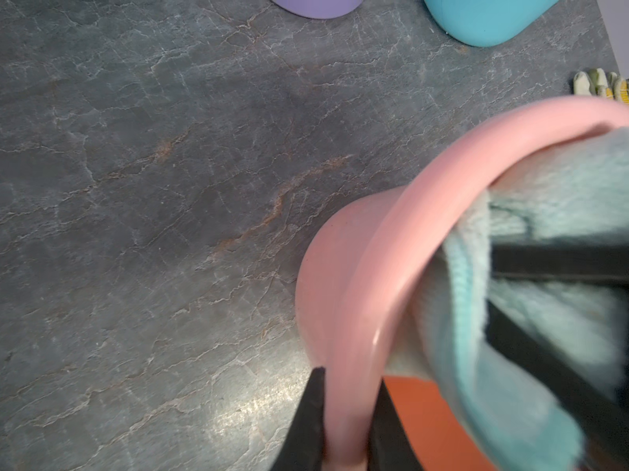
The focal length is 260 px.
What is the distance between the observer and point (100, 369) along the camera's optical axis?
23.9 centimetres

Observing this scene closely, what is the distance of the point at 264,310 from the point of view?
0.264 m

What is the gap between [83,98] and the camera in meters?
0.254

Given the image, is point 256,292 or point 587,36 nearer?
point 256,292

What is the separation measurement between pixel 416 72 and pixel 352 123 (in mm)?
112

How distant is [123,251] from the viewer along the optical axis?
24.9 centimetres

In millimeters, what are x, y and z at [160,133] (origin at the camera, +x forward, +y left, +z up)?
(263, 143, 90)

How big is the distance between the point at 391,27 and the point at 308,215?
0.809ft

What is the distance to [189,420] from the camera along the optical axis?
24.6 centimetres

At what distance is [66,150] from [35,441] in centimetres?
22.2

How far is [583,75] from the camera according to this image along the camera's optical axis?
35.9cm

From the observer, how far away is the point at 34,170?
244mm

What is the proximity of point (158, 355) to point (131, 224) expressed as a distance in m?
0.111

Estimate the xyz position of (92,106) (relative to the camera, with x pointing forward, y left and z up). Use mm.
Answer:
(255, 197, 109)

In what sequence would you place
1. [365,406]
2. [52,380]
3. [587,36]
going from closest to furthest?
[365,406] < [52,380] < [587,36]

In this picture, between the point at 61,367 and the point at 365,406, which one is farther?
the point at 61,367

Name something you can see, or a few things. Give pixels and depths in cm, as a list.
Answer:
- pale mint-green cloth [569,196]: 5.9 cm

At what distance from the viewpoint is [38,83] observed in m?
0.250
